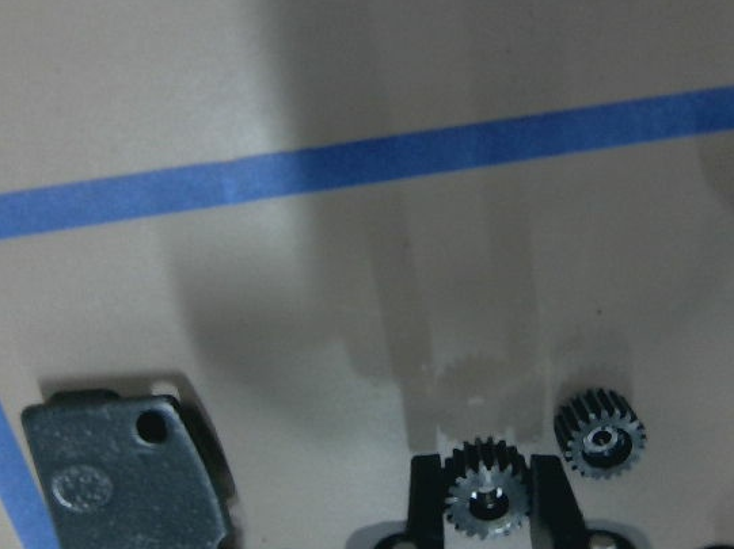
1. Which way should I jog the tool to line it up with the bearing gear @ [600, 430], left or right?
right
